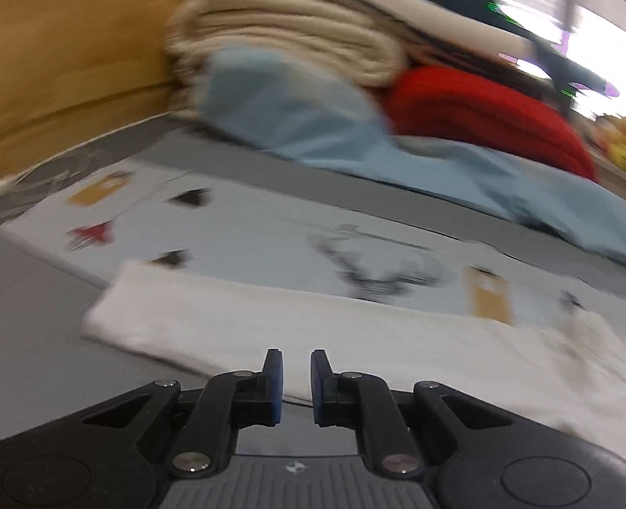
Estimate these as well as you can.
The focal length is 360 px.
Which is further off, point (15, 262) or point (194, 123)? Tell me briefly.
Between point (15, 262) and point (194, 123), the object deeper in the scene is point (194, 123).
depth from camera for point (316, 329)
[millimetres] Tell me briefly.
Point (316, 329) sits 337 mm from the camera.
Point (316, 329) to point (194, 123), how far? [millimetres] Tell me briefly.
The distance from point (316, 329) to point (194, 123) is 704 mm.
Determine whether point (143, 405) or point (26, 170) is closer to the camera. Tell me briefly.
Looking at point (143, 405) and point (26, 170), what sits nearer the lens is point (143, 405).
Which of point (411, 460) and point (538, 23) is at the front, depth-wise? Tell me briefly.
The nearer to the camera, of point (411, 460) and point (538, 23), is point (411, 460).
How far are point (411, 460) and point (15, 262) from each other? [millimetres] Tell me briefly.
Going straight from point (411, 460) to point (15, 262) covers 500 mm.
